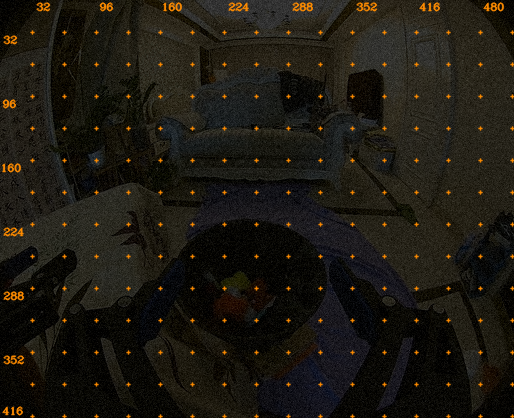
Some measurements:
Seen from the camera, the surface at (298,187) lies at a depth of 69.1 inches.
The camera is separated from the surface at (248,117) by 81.2 inches.
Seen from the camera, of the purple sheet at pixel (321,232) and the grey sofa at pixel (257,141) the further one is the grey sofa.
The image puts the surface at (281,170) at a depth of 67.9 inches.
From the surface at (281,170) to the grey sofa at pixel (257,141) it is 13.1 inches.
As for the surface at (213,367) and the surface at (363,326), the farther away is the surface at (213,367).
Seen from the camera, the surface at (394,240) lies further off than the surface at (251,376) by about 28.5 inches.
